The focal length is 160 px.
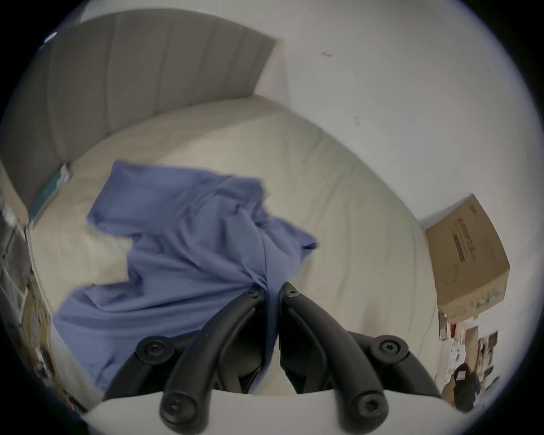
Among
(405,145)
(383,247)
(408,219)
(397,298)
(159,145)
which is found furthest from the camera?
(408,219)

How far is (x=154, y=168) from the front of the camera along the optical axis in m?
0.249

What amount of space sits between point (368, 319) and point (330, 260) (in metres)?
0.175

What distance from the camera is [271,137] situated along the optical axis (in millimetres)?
498

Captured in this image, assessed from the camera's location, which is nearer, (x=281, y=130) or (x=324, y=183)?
(x=324, y=183)

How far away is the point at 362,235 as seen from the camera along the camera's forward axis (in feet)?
1.378

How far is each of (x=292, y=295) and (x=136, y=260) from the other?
0.663 ft

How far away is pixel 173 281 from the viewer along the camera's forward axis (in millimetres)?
170

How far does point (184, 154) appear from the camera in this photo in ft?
1.022

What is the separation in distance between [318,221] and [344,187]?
236mm

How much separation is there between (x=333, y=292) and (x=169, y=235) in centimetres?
30.5

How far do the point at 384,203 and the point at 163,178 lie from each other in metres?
0.826

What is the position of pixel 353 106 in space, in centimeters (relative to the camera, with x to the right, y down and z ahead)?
(42.6, -58.6, 64.3)

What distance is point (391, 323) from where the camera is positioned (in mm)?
295

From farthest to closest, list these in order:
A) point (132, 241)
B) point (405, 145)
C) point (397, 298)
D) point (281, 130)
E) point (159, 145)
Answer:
point (405, 145) > point (281, 130) > point (397, 298) > point (159, 145) > point (132, 241)

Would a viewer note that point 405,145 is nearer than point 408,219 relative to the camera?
Yes

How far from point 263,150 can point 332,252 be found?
0.325 m

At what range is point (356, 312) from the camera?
27.7 centimetres

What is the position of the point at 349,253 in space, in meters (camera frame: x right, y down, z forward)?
(0.188, 0.086, 0.358)

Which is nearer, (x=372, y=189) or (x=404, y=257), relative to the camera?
(x=404, y=257)

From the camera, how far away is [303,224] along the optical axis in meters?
0.343

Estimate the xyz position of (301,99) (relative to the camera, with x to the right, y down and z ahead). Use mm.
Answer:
(164, -666, 733)

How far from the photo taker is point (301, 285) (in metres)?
0.265
